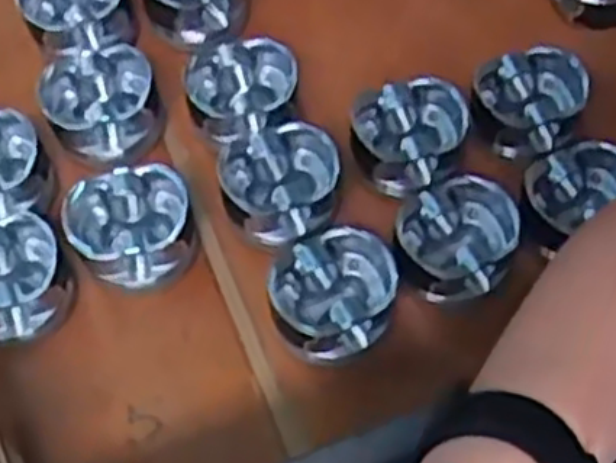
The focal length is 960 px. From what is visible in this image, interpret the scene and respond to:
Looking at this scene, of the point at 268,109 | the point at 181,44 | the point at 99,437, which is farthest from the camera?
the point at 181,44

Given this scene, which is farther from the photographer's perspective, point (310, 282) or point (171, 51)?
point (171, 51)

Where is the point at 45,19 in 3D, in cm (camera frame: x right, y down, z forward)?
(-21.3, -17.2, 79.4)

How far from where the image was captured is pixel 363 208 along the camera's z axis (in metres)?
0.73

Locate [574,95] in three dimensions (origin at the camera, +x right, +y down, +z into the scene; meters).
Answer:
(0.208, -0.106, 0.750)

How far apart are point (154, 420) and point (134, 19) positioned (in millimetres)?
335

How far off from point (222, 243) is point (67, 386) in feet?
0.48

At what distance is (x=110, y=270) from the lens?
0.67 metres

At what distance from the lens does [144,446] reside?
63.6 cm

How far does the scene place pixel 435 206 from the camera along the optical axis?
0.67 metres

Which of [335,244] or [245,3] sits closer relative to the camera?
[335,244]

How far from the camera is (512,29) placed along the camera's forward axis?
2.862 ft

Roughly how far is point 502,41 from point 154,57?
12.32 inches

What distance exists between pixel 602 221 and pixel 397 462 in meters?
0.13

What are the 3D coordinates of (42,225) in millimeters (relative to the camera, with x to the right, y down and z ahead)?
(-182, -4, 668)

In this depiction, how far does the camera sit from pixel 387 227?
73.7cm

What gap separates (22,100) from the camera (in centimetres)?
79.0

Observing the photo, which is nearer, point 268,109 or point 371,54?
point 268,109

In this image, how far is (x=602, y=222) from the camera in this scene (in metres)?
0.40

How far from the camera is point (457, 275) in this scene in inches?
25.35

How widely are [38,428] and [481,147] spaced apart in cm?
37.6

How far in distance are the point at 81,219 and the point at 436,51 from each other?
14.15 inches

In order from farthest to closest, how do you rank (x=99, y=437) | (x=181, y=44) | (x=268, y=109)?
(x=181, y=44) → (x=268, y=109) → (x=99, y=437)
